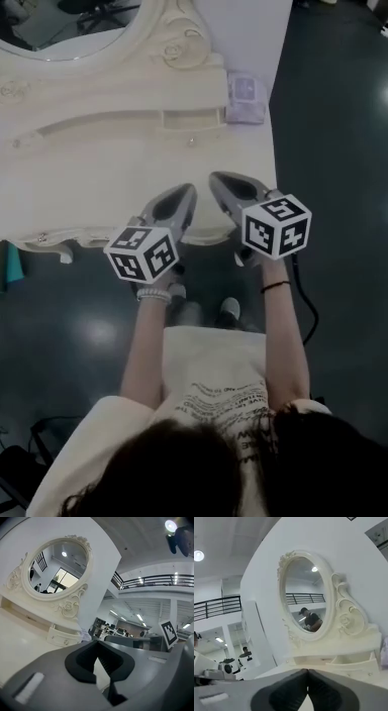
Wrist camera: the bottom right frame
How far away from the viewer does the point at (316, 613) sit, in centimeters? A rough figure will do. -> About 55 cm.
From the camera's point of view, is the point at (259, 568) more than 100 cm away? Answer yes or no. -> Yes.
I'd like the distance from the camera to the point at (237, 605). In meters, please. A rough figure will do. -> About 3.61 m.
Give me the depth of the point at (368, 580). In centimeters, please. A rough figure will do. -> About 29 cm.
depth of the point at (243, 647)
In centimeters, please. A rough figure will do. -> About 381 cm.
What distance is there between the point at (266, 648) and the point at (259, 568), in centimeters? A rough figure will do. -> About 129 cm.
